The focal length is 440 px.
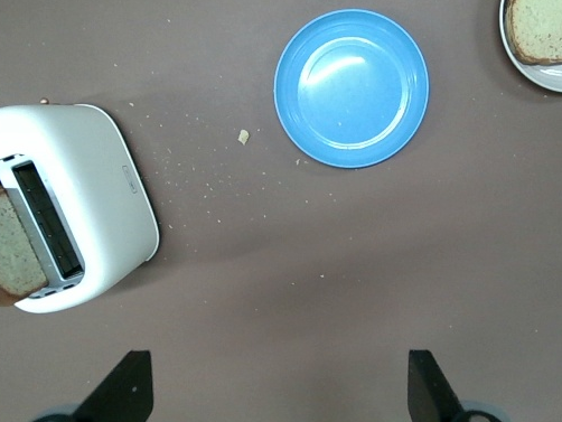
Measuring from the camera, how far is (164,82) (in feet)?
1.930

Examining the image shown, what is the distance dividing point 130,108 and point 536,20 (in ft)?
1.779

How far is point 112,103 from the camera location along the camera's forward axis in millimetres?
600

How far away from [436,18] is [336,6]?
0.431ft

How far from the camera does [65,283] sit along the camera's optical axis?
487mm

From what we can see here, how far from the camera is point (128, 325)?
0.671m

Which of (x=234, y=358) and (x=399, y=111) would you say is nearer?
(x=399, y=111)

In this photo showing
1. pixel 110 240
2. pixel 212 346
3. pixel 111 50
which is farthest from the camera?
pixel 212 346

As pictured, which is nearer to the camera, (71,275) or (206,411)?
(71,275)

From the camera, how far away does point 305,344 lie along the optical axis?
2.153 feet

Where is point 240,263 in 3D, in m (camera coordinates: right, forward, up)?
(-0.058, 0.636, -0.076)

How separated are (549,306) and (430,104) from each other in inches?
13.59

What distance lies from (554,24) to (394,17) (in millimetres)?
200

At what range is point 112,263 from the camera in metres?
0.492

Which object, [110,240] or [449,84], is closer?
[110,240]

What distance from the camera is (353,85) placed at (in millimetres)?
561

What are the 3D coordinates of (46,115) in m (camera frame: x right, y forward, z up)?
(-0.247, 0.468, 0.101)

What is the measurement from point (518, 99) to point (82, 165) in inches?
21.63

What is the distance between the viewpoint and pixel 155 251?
63.0 centimetres

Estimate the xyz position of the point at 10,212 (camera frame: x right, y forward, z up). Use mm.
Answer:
(-280, 467, -1)

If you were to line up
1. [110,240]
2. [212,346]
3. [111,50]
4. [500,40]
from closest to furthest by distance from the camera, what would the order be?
[110,240] < [500,40] < [111,50] < [212,346]

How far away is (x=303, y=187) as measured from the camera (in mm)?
605
